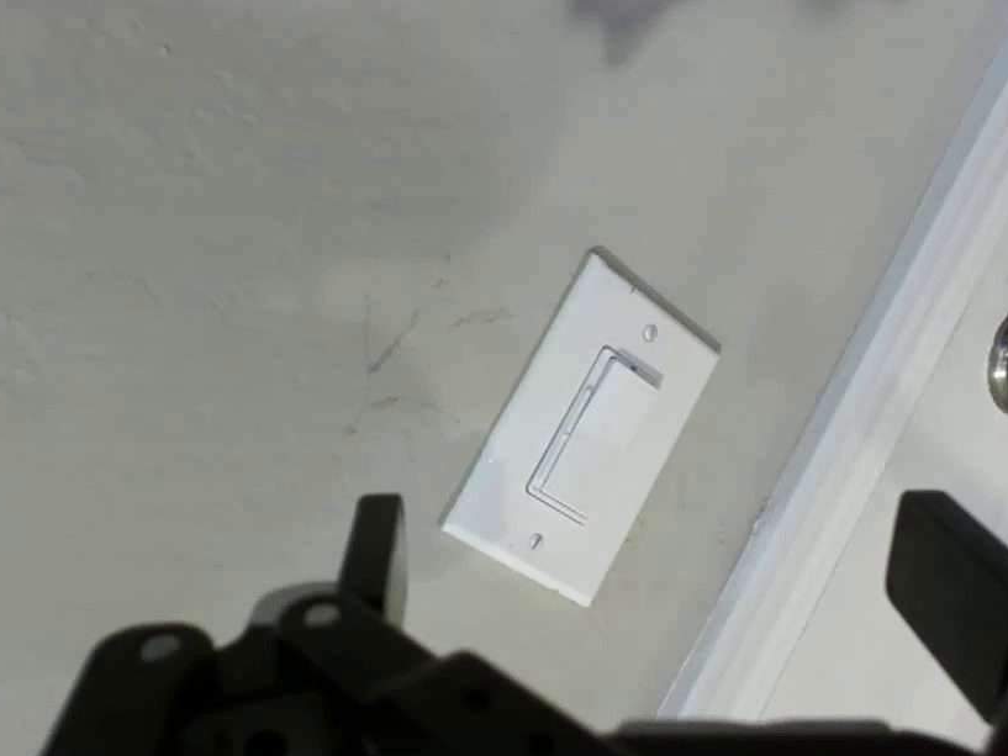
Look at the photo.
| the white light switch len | 125mm |
